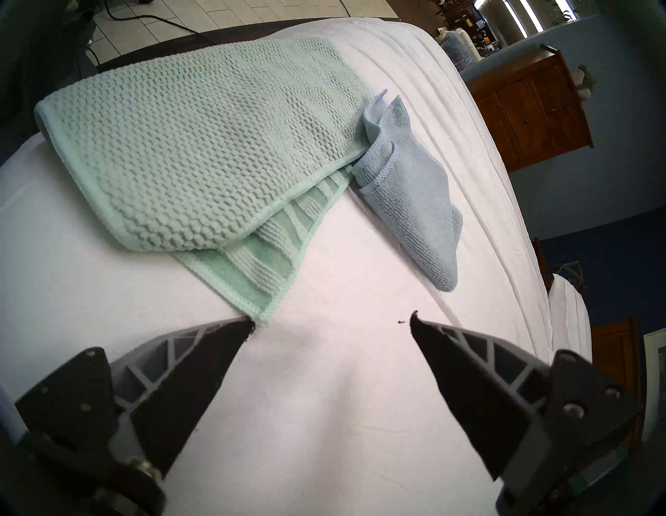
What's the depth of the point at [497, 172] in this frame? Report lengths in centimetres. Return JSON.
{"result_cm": 67.2}

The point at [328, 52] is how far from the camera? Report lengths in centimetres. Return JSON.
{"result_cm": 24.3}

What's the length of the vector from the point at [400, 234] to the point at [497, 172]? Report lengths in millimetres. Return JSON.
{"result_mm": 669}

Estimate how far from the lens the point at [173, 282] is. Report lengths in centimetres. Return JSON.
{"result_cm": 9.9}

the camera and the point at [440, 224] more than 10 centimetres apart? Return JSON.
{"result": true}

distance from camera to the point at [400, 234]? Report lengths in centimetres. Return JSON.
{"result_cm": 20.1}

